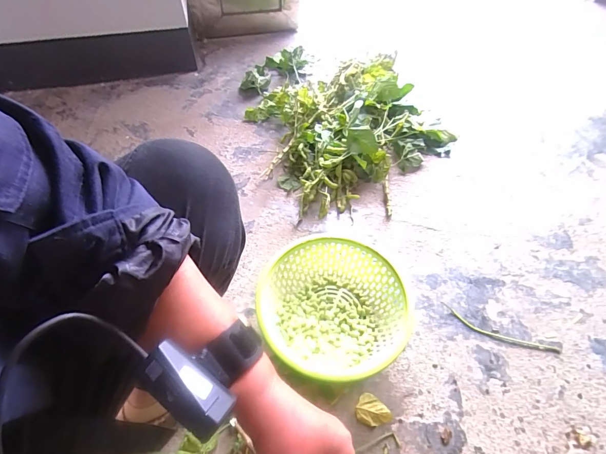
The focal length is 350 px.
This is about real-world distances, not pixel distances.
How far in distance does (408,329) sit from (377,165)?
0.48 metres

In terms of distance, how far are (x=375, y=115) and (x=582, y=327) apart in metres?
0.72

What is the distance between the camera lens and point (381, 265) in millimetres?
698

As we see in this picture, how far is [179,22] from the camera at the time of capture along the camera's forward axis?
3.648 ft

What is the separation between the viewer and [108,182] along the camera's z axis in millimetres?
274

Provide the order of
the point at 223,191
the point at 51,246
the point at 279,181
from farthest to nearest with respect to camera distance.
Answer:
1. the point at 279,181
2. the point at 223,191
3. the point at 51,246

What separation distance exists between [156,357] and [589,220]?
1.04 meters

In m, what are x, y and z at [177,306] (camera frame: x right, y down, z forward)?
(-0.100, 0.063, 0.279)

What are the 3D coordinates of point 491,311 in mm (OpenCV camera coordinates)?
(391, 175, 730)

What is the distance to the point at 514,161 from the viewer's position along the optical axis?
1005 mm

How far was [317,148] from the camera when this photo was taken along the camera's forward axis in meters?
0.96

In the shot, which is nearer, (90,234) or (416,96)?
(90,234)

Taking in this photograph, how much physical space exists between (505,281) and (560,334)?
0.452 feet

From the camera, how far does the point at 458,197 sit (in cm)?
93.3

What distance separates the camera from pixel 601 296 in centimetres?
75.1

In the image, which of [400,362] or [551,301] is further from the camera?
[551,301]

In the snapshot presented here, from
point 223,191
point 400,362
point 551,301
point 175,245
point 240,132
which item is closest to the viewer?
point 175,245

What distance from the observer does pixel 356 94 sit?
1.09 m

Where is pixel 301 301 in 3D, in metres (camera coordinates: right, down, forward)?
(-0.002, 0.154, 0.722)

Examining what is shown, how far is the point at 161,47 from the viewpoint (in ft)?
4.40

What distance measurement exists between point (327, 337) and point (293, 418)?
412 millimetres

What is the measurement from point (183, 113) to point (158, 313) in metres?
0.95

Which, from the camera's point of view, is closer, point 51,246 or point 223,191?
point 51,246
